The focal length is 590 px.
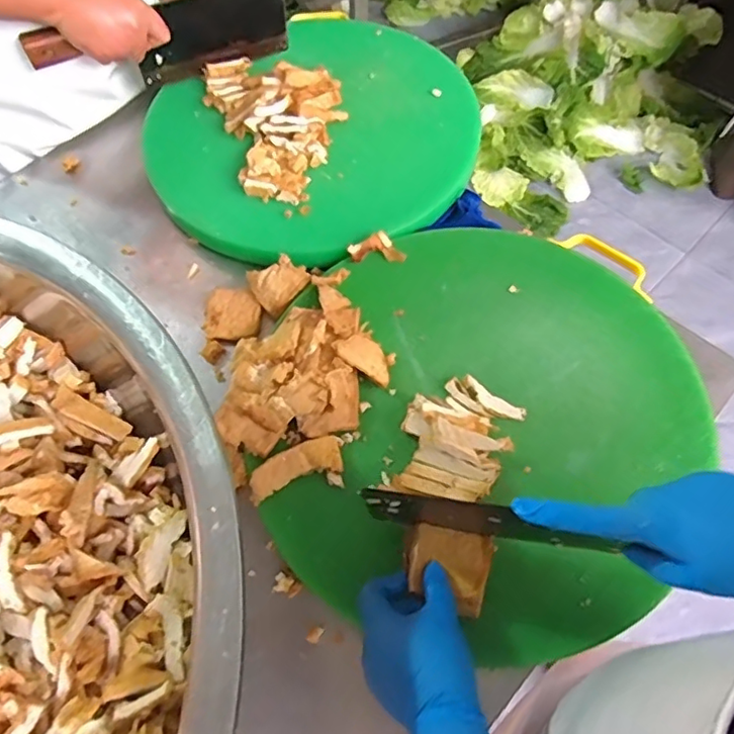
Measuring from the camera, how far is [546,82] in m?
1.82

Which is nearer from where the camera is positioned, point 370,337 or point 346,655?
point 346,655

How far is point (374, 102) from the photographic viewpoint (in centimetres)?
72.9

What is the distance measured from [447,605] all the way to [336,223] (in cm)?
40.2

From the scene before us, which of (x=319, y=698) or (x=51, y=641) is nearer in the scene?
(x=51, y=641)

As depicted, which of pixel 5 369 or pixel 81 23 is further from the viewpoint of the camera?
pixel 81 23

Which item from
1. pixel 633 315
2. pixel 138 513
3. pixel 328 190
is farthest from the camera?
pixel 328 190

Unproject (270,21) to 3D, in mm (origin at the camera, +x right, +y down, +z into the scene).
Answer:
(-121, -432, 730)

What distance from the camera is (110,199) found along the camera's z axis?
70.7cm

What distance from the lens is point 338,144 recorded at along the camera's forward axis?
0.69 metres

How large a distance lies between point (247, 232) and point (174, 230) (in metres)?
0.12

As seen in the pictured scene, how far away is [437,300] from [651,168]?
5.226 ft

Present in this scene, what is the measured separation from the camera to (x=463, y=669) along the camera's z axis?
1.285ft

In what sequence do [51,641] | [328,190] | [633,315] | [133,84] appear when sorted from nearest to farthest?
1. [51,641]
2. [633,315]
3. [328,190]
4. [133,84]

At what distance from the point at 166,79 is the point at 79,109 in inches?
4.49

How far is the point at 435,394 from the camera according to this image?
1.805 feet

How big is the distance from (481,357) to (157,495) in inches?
12.57

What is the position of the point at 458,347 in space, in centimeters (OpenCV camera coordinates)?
(8.9, -1.9, 58.0)

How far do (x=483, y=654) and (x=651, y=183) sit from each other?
1.76 m

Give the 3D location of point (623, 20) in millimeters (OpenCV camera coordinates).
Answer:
(778, -1052, 1787)

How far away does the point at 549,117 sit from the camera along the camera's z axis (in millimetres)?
1806

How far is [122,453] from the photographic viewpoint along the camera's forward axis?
1.590 feet

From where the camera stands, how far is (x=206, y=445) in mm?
369
